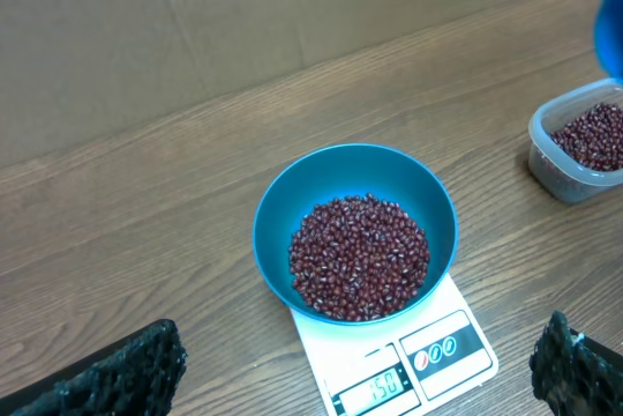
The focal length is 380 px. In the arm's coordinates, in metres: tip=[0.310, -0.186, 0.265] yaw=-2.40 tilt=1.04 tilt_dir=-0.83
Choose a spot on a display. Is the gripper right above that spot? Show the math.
Display: pixel (381, 387)
Where the gripper would land: below the image
Error right in the image ~ 0.012 m
Error up in the image ~ 0.025 m
Image right, in the arm's axes = (cos(yaw), sin(yaw)) = (cos(-2.40), sin(-2.40)) = (-0.737, -0.675)
Image up, in the arm's axes = (-sin(yaw), cos(yaw)) = (0.675, -0.737)
Move = error right * image right + error up * image up = 0.012 * (-0.737, -0.675) + 0.025 * (0.675, -0.737) = (0.008, -0.027) m
Target = tip + move = (0.310, -0.186) + (0.008, -0.027) = (0.318, -0.213) m
Length of the move = sqrt(0.008**2 + (-0.027)**2) = 0.028 m
Lined up (within 0.02 m)? 0.028 >= 0.02, so no
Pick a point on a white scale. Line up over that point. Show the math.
White scale: pixel (396, 365)
Where the gripper would land: below the image
Error right in the image ~ 0.026 m
Error up in the image ~ 0.043 m
Image right, in the arm's axes = (cos(yaw), sin(yaw)) = (cos(-2.40), sin(-2.40)) = (-0.737, -0.675)
Image up, in the arm's axes = (-sin(yaw), cos(yaw)) = (0.675, -0.737)
Move = error right * image right + error up * image up = 0.026 * (-0.737, -0.675) + 0.043 * (0.675, -0.737) = (0.010, -0.049) m
Target = tip + move = (0.310, -0.186) + (0.010, -0.049) = (0.320, -0.235) m
Length of the move = sqrt(0.010**2 + (-0.049)**2) = 0.050 m
Lined up before moving (within 0.02 m)? 0.050 >= 0.02, so no
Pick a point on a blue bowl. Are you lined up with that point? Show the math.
Blue bowl: pixel (353, 169)
Where the gripper would land: below the image
Error right in the image ~ -0.014 m
Error up in the image ~ 0.213 m
Image right, in the arm's axes = (cos(yaw), sin(yaw)) = (cos(-2.40), sin(-2.40)) = (-0.737, -0.675)
Image up, in the arm's axes = (-sin(yaw), cos(yaw)) = (0.675, -0.737)
Move = error right * image right + error up * image up = -0.014 * (-0.737, -0.675) + 0.213 * (0.675, -0.737) = (0.154, -0.148) m
Target = tip + move = (0.310, -0.186) + (0.154, -0.148) = (0.464, -0.334) m
Length of the move = sqrt(0.154**2 + (-0.148)**2) = 0.214 m
Lined up (within 0.02 m)? 0.214 >= 0.02, so no
